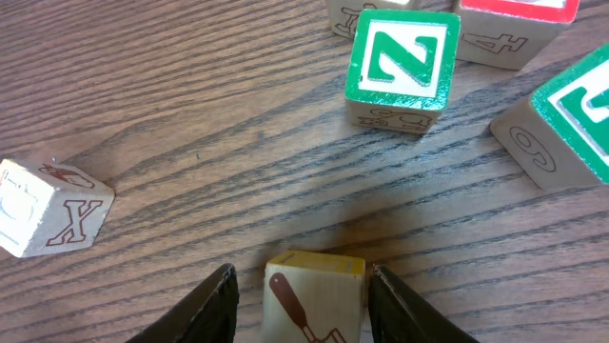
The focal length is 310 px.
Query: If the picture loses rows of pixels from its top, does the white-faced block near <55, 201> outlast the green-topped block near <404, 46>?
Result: Yes
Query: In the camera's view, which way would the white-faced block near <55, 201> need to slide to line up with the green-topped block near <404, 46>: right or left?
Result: Right
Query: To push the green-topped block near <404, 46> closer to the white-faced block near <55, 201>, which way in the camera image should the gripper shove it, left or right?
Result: Left
